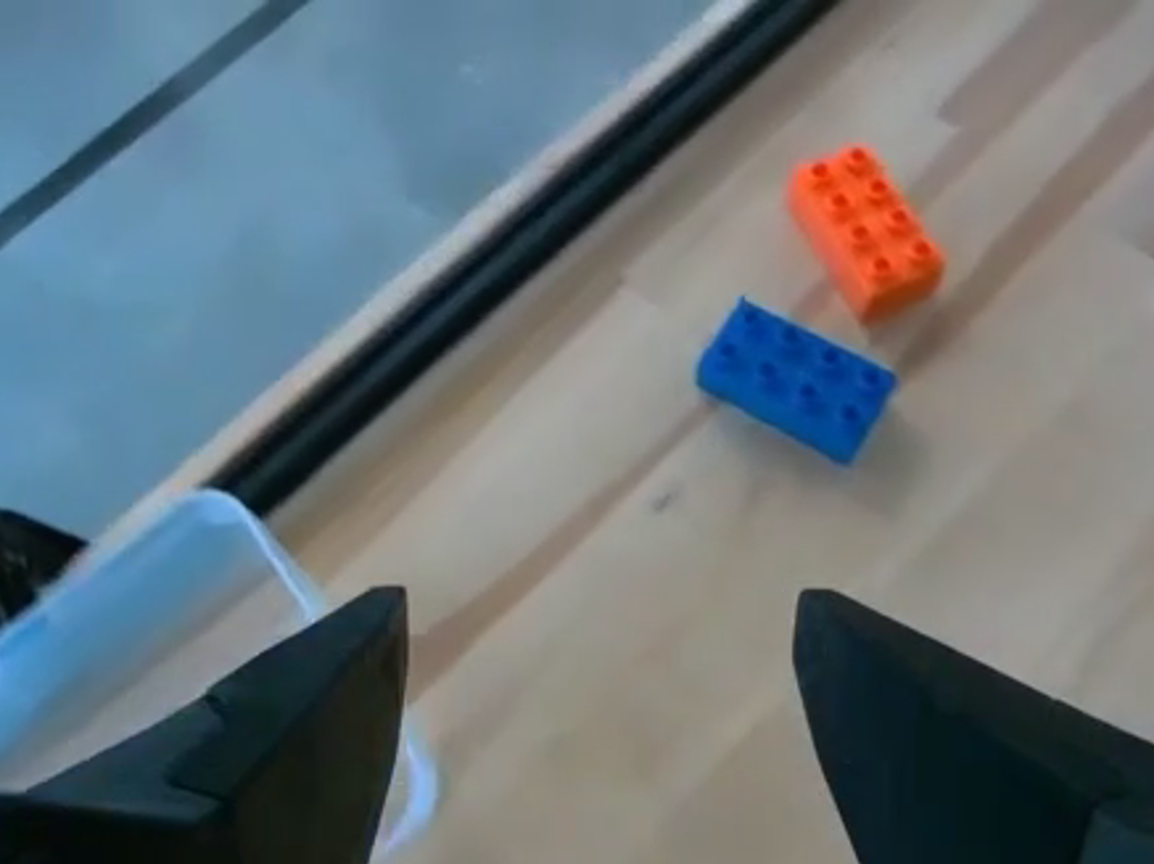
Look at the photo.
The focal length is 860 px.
How wide does the hand have to open to take the blue block in cm?
3.5
what depth is the blue block at
(in cm)
30.0
The blue block — how long is it in cm?
6.3
